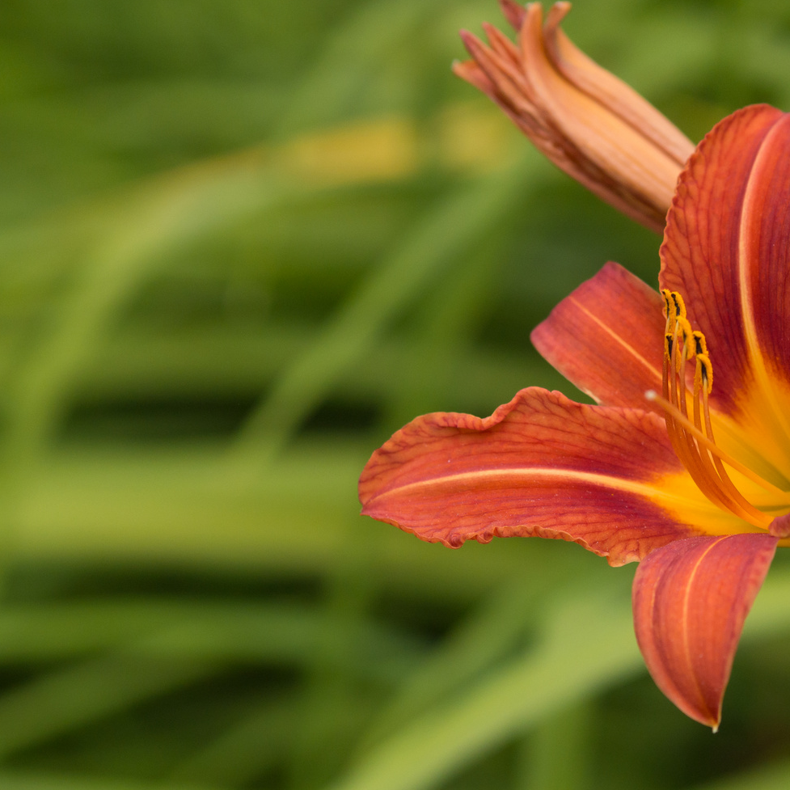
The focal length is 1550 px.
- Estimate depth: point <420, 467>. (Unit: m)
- 0.302 metres
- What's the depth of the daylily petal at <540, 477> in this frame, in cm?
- 30.3 centimetres
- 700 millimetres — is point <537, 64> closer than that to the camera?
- Yes
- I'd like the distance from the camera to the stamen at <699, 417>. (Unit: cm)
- 31.8 centimetres
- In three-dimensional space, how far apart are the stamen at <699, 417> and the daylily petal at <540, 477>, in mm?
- 38 millimetres
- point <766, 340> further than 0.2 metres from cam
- Yes
